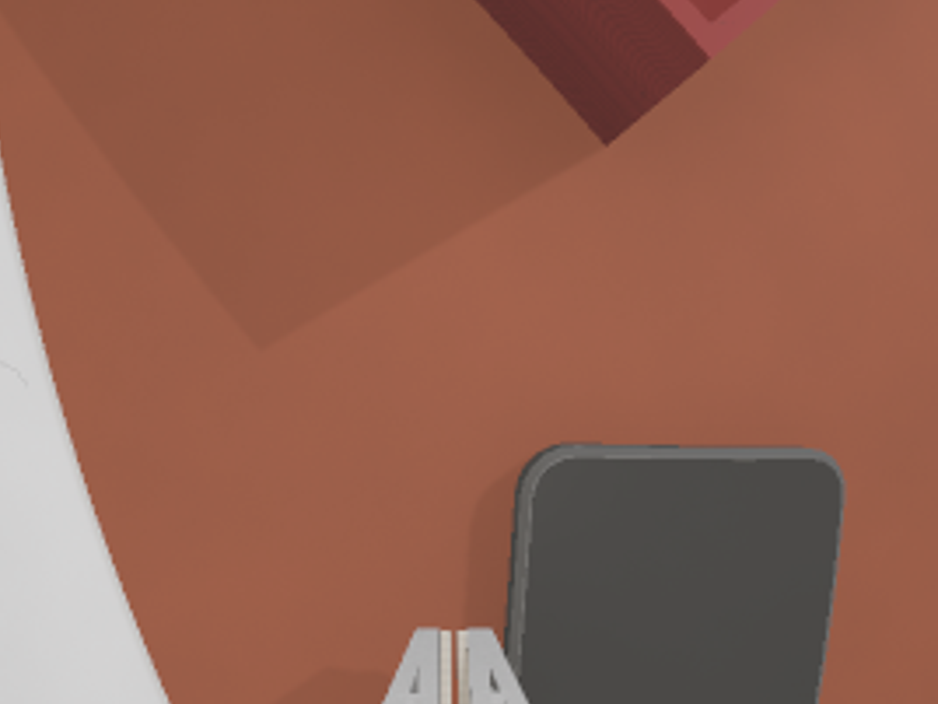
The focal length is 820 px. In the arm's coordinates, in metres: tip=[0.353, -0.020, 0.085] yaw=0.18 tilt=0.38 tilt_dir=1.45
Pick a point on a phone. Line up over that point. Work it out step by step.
Phone: at (680, 663)
Where the gripper would land: (445, 620)
Error right in the image ≈ 0.045 m
Error up in the image ≈ -0.010 m
Image right, in the arm's axes = (cos(yaw), sin(yaw)) = (cos(0.18), sin(0.18)) = (0.984, 0.179)
Image up, in the arm's axes = (-sin(yaw), cos(yaw)) = (-0.179, 0.984)
Move = error right · image right + error up · image up = 0.045 · (0.984, 0.179) + (-0.010) · (-0.179, 0.984) = (0.046, -0.002) m
Goal = tip + move = (0.353, -0.020) + (0.046, -0.002) = (0.399, -0.022) m
Distance to move = √(0.046² + (-0.002)²) = 0.046 m
Already lined up (within 0.02 m)? 0.046 ≥ 0.02, so no
